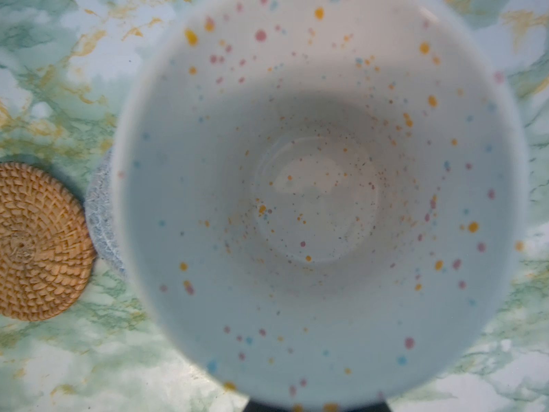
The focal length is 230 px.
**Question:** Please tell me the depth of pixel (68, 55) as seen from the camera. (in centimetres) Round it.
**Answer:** about 18 centimetres

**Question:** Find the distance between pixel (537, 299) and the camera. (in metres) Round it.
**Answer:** about 0.13 metres

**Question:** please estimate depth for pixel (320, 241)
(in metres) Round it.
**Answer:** about 0.13 metres

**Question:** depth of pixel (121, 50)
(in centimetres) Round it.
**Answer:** about 17 centimetres

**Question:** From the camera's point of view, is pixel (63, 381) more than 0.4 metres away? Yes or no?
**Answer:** no

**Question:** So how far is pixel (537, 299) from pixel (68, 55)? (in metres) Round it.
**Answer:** about 0.35 metres

